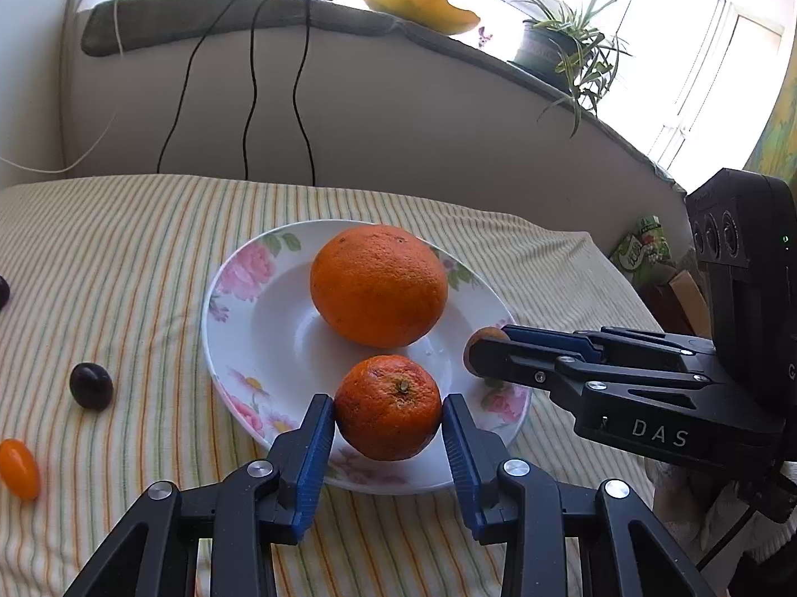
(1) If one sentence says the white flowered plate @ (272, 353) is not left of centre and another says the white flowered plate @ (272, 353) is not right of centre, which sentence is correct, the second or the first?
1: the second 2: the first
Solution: 1: the second
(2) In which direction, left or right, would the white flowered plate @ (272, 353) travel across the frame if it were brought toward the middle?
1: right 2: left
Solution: 1: right
